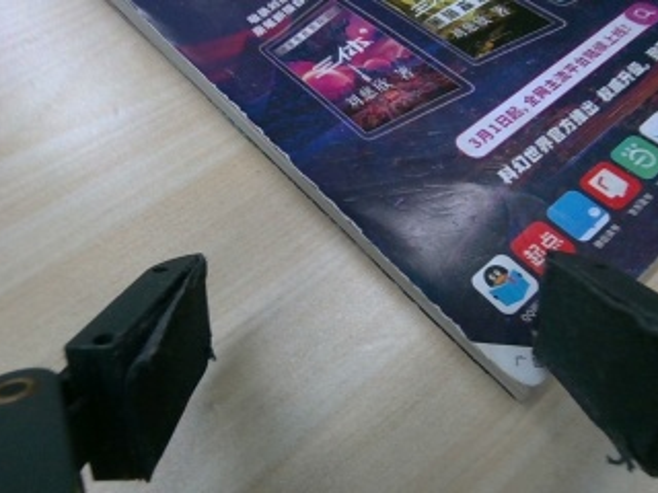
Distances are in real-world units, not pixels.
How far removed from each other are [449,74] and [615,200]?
6.4 centimetres

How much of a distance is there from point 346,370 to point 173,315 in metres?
0.05

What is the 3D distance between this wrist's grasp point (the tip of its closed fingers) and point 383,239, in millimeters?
11

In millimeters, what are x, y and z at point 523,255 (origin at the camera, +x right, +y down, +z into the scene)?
(50, 2, 113)

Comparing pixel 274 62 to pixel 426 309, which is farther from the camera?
pixel 274 62

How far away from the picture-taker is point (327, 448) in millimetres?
100

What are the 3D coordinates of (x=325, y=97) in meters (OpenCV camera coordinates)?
(-0.001, -0.048, 0.144)

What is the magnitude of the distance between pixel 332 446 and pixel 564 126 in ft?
0.37

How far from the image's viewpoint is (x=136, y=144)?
148 millimetres

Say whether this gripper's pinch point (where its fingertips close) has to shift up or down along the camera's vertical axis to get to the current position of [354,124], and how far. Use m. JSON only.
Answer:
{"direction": "up", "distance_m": 0.044}

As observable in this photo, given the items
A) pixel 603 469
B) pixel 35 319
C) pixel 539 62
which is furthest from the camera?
pixel 539 62

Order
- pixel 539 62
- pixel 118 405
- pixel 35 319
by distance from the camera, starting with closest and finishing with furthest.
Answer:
pixel 118 405 → pixel 35 319 → pixel 539 62

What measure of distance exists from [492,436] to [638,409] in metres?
0.04

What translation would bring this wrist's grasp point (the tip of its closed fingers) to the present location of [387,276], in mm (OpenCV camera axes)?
(4, 2, 8)

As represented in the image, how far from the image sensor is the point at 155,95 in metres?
0.16

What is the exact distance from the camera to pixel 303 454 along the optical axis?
0.328ft

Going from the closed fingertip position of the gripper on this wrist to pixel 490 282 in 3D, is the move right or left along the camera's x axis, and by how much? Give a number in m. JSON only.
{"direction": "right", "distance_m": 0.028}

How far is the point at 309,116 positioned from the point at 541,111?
72 millimetres

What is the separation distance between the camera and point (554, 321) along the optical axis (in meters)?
0.08

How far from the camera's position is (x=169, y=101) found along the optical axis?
157mm

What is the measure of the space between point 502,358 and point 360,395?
0.112 ft

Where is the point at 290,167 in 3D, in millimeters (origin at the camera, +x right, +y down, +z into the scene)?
(-11, -24, 134)

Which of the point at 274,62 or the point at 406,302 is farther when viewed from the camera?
the point at 274,62

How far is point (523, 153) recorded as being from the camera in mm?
129

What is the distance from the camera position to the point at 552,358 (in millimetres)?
85

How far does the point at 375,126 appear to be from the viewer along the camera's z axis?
0.450 ft

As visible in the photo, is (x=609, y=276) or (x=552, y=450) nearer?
(x=609, y=276)
